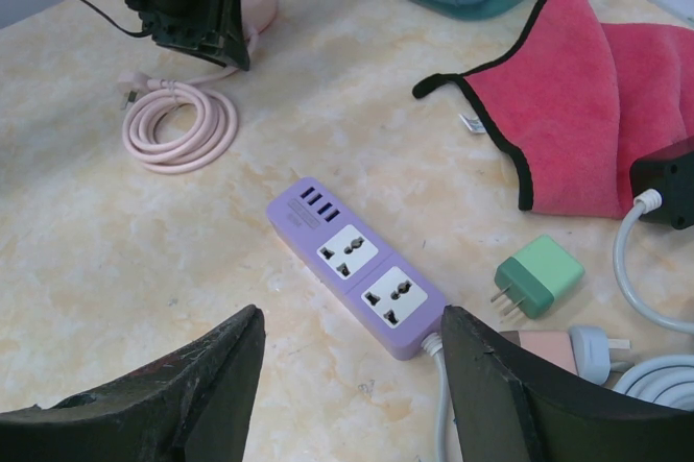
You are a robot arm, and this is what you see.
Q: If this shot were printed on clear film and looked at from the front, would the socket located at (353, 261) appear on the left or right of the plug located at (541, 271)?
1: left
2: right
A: 1
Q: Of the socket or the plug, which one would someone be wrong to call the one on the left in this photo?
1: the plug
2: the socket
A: 1
